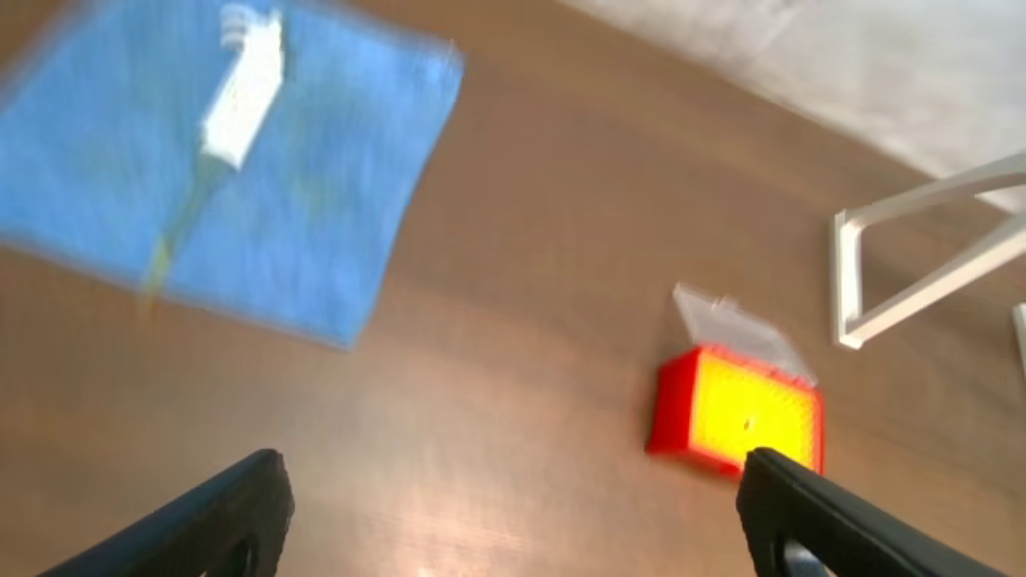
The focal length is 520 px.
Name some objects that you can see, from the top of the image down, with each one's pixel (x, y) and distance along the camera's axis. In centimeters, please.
- blue cloth: [100, 140], 37.3 cm
- red and yellow box: [715, 404], 40.4 cm

